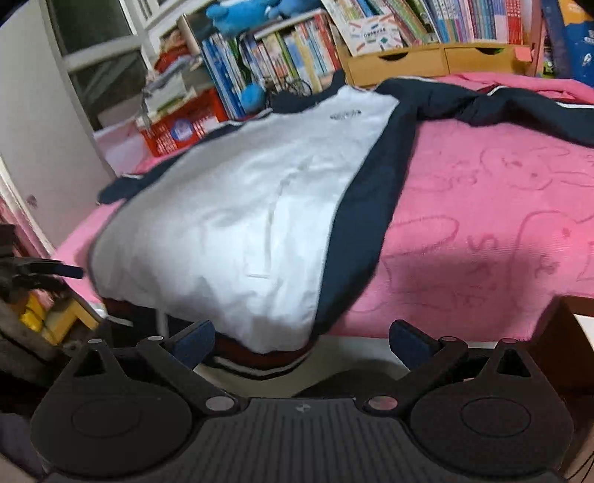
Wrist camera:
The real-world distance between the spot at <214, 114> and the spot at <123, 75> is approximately 51 cm.
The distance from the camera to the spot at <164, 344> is 9 cm.
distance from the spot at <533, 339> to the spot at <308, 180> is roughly 21 cm
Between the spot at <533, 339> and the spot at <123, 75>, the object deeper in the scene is the spot at <123, 75>.
